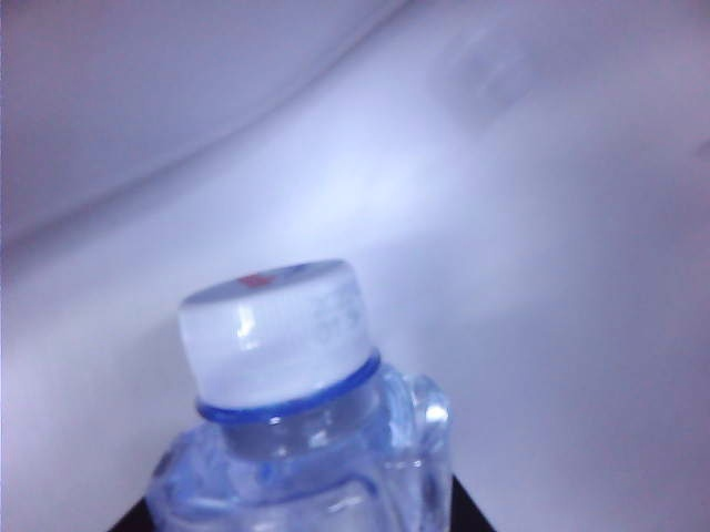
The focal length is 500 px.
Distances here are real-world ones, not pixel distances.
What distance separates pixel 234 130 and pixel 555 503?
15.3 centimetres

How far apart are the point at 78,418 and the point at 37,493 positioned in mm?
23

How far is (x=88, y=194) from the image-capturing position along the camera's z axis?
5.37 inches

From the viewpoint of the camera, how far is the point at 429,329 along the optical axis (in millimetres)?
154

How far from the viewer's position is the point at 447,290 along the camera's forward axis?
155mm

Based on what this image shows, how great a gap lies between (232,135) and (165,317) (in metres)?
0.053

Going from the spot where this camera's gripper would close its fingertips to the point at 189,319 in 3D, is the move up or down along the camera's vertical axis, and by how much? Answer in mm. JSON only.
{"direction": "up", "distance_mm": 23}

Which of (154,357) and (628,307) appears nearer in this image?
(154,357)

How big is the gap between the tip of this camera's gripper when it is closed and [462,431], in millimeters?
74

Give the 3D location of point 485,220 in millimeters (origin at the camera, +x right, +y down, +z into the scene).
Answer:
(38, -14, 156)

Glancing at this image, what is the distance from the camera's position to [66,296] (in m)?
0.136

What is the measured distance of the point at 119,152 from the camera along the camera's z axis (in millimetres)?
138

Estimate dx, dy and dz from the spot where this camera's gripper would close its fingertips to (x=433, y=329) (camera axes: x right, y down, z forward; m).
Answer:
(0.031, -0.017, 0.058)

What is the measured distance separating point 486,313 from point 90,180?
0.393 feet

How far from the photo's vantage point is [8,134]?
0.435 ft

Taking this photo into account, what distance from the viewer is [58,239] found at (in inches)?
5.34

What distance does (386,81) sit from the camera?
15.0 centimetres

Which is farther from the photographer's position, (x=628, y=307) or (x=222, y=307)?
(x=628, y=307)

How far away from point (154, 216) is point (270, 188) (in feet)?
0.106

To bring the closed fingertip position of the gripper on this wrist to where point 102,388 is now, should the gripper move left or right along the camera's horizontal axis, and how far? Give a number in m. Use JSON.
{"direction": "left", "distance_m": 0.061}

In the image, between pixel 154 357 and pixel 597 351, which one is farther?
pixel 597 351

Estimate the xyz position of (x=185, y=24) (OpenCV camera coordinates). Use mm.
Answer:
(-48, -66, 140)

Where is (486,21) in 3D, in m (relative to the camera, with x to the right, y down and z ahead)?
(0.038, -0.074, 0.155)

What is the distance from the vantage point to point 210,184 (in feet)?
0.465

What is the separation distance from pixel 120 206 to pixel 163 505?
0.281 feet
